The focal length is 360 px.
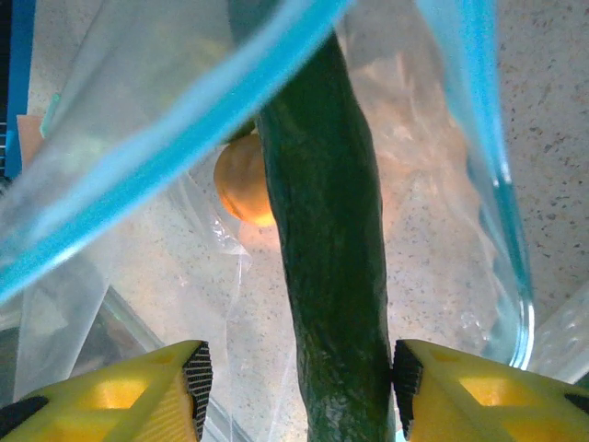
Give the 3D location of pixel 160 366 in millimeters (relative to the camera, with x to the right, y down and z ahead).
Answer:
(-28, 30, 75)

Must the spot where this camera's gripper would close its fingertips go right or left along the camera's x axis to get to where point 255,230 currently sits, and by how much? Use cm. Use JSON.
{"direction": "left", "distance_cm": 3.4}

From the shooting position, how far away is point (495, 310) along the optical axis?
210mm

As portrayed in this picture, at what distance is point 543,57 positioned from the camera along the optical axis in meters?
0.177

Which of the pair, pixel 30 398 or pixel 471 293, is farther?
pixel 471 293

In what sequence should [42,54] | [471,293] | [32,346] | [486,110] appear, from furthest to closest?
[42,54], [32,346], [471,293], [486,110]

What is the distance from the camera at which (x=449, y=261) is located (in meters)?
0.219

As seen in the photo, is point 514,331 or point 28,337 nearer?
point 514,331

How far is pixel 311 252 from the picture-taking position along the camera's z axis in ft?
0.285

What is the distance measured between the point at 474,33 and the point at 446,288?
0.145 m

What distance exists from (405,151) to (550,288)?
11.0 cm

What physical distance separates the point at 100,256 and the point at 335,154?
0.426 metres

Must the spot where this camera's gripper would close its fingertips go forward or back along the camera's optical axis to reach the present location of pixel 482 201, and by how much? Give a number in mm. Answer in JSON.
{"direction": "forward", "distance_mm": 110}

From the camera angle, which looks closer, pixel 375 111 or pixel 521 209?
pixel 521 209

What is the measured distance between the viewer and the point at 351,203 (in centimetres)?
8.5

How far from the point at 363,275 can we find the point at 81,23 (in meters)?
0.426

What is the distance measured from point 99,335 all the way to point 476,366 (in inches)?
18.08

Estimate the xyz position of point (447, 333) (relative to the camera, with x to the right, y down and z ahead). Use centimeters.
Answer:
(9.7, 6.9, 22.8)

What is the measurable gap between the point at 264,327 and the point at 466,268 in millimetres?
172

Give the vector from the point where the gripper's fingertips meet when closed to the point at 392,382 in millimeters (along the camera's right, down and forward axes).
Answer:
(24, 7, 2)

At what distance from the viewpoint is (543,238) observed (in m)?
0.191

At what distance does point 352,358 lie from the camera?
87mm

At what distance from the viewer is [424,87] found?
0.208 metres

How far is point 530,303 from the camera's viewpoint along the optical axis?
20.0 centimetres

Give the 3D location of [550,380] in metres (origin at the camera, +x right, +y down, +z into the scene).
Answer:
(0.048, 0.029, 0.067)

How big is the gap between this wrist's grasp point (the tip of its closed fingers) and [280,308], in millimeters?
206

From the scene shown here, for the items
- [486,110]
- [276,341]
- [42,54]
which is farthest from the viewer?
[42,54]
